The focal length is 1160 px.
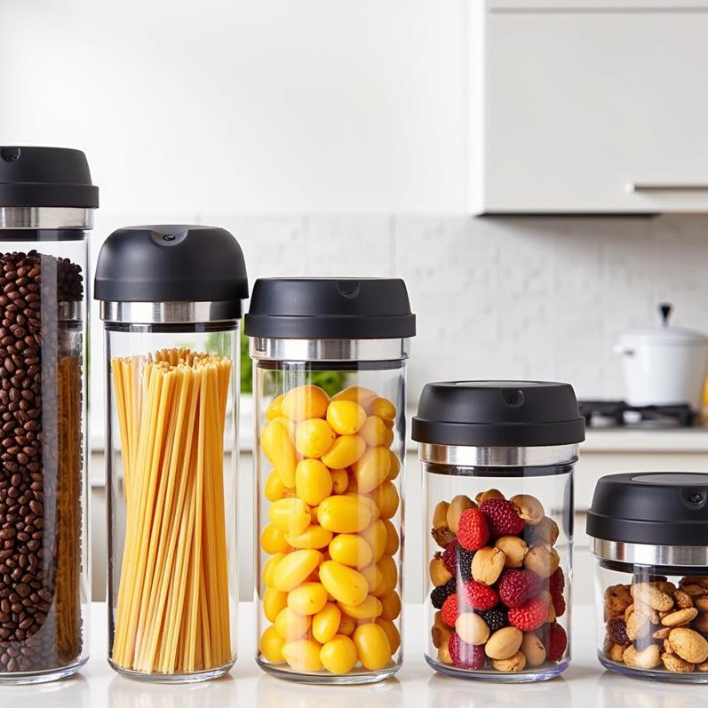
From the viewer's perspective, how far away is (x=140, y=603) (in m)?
0.92

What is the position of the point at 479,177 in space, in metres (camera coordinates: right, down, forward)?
(0.30, -0.43, 2.79)

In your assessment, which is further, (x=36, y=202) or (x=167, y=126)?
(x=167, y=126)

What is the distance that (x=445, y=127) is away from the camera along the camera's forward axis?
10.3 ft

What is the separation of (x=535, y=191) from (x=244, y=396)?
2.87 ft

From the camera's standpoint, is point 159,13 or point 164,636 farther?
point 159,13

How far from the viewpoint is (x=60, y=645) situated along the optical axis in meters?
0.94

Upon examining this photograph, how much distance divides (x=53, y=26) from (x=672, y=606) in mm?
2712

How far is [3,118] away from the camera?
3175 mm

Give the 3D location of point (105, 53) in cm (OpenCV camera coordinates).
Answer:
(-68, -82, 316)

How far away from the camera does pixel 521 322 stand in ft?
10.4

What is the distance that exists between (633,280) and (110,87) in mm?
1523

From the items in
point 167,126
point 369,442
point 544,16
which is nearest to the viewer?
point 369,442

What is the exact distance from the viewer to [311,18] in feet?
10.3

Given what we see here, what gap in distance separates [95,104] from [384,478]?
2.49 m

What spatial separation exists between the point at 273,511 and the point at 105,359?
0.18 metres

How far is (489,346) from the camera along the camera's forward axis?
125 inches

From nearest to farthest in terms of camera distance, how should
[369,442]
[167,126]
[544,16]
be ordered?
[369,442]
[544,16]
[167,126]

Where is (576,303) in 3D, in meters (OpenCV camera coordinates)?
(0.61, -0.14, 3.17)

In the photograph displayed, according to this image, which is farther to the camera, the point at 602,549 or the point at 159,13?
the point at 159,13

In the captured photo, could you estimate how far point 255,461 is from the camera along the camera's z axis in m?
0.95

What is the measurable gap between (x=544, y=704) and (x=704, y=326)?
247cm

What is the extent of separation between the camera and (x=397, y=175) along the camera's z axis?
3.15 metres
